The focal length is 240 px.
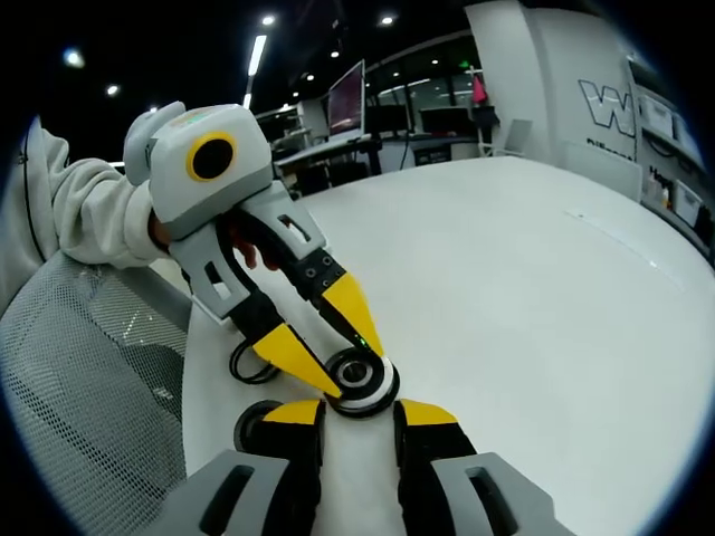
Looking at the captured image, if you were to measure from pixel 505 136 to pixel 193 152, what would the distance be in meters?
2.48

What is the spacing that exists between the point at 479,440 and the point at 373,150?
773 millimetres

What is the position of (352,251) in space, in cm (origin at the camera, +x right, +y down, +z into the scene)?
(-0.9, -3.6, 27.1)

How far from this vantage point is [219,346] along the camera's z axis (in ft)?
0.59

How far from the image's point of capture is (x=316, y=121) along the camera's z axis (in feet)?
13.99

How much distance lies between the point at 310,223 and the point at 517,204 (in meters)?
0.36

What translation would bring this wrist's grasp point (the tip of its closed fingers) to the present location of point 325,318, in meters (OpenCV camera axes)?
(-0.025, -0.041, 0.013)

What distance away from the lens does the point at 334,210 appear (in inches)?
16.05

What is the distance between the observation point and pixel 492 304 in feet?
0.55

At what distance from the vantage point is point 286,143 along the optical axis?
320.1 cm

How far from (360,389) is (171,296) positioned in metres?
0.28

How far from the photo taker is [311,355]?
109 millimetres

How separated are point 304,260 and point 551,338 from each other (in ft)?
0.58

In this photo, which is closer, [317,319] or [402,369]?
[402,369]

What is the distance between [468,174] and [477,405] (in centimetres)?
56.6

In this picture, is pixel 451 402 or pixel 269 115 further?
pixel 269 115

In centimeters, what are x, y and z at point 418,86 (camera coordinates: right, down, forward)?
(97.6, -331.8, 285.3)

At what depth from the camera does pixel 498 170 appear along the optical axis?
1.781 ft

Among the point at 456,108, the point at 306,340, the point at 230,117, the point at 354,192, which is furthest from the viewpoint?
the point at 456,108

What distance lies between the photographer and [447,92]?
8.277 ft

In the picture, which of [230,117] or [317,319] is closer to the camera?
[230,117]

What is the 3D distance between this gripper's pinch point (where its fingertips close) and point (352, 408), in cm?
1.9

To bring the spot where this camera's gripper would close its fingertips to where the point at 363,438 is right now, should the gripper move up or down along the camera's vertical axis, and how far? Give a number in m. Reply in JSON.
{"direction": "down", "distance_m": 0.022}

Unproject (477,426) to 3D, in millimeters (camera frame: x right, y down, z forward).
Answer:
(63, 77, 99)

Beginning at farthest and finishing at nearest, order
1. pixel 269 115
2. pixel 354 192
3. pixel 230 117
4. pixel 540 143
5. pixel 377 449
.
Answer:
pixel 269 115 > pixel 540 143 > pixel 354 192 > pixel 377 449 > pixel 230 117

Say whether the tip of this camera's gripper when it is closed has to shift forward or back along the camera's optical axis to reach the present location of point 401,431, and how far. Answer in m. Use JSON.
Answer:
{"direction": "back", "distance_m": 0.041}

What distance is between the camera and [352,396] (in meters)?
0.11
